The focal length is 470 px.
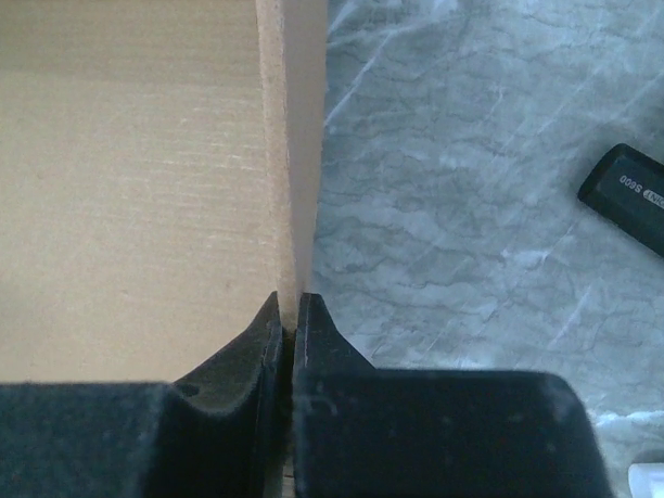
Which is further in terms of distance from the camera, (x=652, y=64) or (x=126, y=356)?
(x=126, y=356)

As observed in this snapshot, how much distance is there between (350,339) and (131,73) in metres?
0.135

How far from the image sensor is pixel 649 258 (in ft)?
0.591

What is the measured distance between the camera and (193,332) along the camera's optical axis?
0.625 ft

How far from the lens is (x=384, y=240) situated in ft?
0.623

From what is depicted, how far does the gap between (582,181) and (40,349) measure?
235mm

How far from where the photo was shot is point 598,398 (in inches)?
7.49

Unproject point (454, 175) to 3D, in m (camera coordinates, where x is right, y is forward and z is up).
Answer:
(0.047, 0.183, 0.029)

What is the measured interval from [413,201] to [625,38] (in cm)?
9.4

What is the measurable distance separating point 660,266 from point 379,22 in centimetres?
14.0

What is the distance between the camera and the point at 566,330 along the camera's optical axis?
18.8 cm

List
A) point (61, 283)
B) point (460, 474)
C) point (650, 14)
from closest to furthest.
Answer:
1. point (460, 474)
2. point (650, 14)
3. point (61, 283)

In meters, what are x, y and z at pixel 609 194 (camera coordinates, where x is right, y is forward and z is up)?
(0.097, 0.167, 0.019)

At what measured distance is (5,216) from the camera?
19.2 cm

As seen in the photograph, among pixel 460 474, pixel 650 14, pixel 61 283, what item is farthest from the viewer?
pixel 61 283

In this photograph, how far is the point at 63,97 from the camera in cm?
17.7

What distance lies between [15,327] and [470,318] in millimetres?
196

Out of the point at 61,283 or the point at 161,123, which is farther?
the point at 61,283

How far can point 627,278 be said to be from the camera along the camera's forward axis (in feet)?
0.597

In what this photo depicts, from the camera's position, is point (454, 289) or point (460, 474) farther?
point (454, 289)

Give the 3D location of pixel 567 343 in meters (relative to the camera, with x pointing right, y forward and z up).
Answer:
(0.093, 0.188, -0.037)

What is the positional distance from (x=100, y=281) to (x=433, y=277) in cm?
13.6

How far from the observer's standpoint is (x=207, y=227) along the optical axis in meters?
0.179
